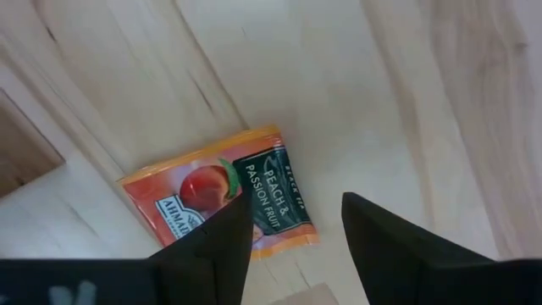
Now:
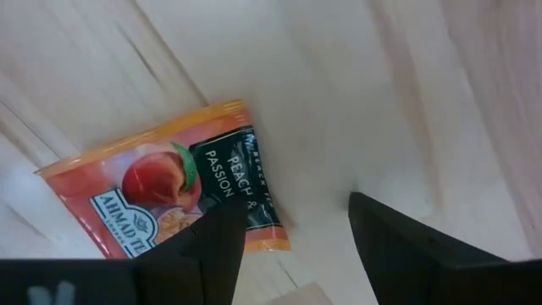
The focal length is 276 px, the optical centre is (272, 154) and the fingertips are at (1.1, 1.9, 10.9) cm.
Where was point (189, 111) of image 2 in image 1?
[233, 133]
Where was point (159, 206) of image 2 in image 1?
[208, 209]
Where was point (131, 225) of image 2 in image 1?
[186, 224]
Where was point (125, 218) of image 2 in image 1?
[182, 218]
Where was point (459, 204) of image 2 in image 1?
[448, 221]
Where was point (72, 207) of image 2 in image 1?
[141, 209]
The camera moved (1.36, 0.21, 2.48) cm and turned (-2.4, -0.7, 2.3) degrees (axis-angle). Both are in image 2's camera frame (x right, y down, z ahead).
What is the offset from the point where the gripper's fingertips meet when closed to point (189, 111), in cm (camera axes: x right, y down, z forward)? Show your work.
Same point in image 1: (233, 133)
Lens distortion: small
With the camera's turn undone = (233, 133) rotated by (2.4, 0.7, -2.3) degrees = (235, 123)
Parallax in x = 235 - 189 = 46 px
Pixels from centre = 235 - 272 = -37 px
Depth = (focal length * move right - pixels from centre * move ahead) / parallax = (276 * 1.36 - (-37) * 2.48) / 46 = (375.36 - (-91.76)) / 46 = 467.12 / 46 = 10.2 cm
Right of the camera = (x - centre x) * depth / focal length = (189 - 272) * 10.2 / 276 = -3.1 cm
Down from the camera = (y - centre y) * depth / focal length = (111 - 154) * 10.2 / 276 = -1.6 cm
From the fingertips = (right, down, depth) - fingertips = (-3.1, -1.6, 10.2) - (1.1, 1.9, 10.9) = (-4.2, -3.5, -0.7) cm
Between the fingers? no
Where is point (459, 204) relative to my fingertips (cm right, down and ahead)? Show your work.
Same point in image 1: (448, 221)
Lens distortion: small
With the camera's turn undone = (448, 221) rotated by (2.4, 0.7, -2.3) degrees = (454, 202)
Parallax in x = 454 - 459 = -5 px, too small to triangulate
Estimated depth ~ 11.0 cm
Right of the camera = (x - centre x) * depth / focal length = (459 - 272) * 11.0 / 276 = 7.5 cm
Down from the camera = (y - centre y) * depth / focal length = (204 - 154) * 11.0 / 276 = 2.0 cm
From the fingertips = (right, down, depth) - fingertips = (7.5, 2.0, 11.0) - (1.1, 1.9, 10.9) = (6.4, 0.1, 0.1) cm
Between the fingers? no
